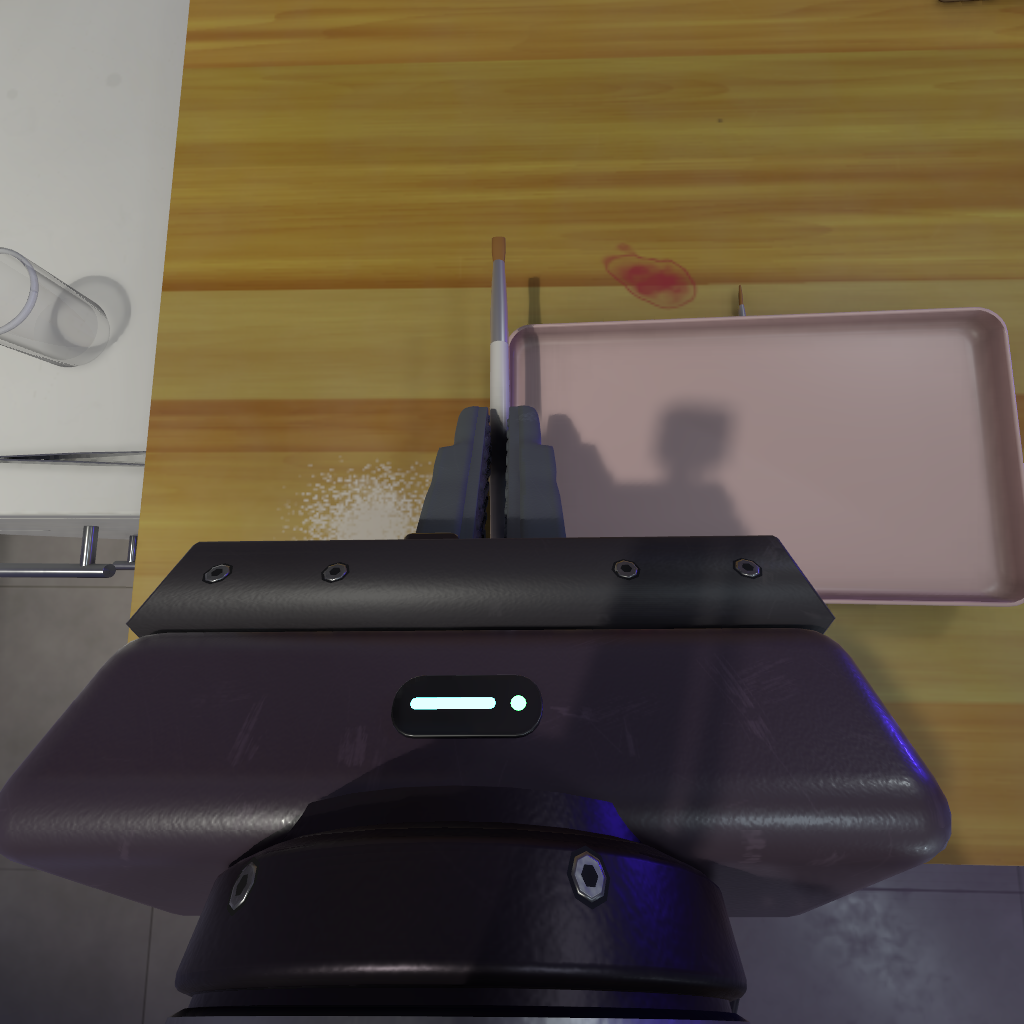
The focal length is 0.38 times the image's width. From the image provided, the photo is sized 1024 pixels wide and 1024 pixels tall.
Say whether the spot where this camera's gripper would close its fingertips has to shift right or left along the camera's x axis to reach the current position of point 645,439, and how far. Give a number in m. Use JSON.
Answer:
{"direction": "right", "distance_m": 0.069}

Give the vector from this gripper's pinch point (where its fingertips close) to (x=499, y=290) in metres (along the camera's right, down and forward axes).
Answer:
(0.000, -0.057, 0.006)

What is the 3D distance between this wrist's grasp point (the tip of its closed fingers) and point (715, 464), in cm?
10.7

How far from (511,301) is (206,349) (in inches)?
6.37

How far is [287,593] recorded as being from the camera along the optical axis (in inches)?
2.75

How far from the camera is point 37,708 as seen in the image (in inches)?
37.07

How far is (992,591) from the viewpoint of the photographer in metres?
0.181

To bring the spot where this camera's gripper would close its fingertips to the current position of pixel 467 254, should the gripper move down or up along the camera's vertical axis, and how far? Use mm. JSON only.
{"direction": "up", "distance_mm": 105}

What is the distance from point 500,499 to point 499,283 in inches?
3.43

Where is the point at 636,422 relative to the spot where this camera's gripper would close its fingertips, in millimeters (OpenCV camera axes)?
(65, -12, 42)

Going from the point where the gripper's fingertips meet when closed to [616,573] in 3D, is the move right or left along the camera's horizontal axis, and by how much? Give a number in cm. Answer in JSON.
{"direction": "right", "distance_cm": 2.3}

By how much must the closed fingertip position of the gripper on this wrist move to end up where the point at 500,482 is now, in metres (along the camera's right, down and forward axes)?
(0.000, 0.020, -0.003)

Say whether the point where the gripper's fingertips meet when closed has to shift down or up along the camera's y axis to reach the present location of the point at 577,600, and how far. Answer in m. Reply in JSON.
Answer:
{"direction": "down", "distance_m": 0.046}

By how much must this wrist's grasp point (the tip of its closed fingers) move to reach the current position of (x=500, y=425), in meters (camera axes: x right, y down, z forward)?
(0.000, -0.002, 0.000)

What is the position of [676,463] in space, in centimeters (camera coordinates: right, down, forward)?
(7.8, -2.3, 19.9)

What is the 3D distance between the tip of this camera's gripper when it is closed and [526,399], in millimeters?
55

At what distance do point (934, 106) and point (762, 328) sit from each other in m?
0.170

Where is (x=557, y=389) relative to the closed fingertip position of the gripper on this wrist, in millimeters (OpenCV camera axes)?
(27, -29, 47)

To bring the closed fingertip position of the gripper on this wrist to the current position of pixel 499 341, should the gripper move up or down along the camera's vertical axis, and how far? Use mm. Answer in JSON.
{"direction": "up", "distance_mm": 35}

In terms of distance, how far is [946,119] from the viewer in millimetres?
224
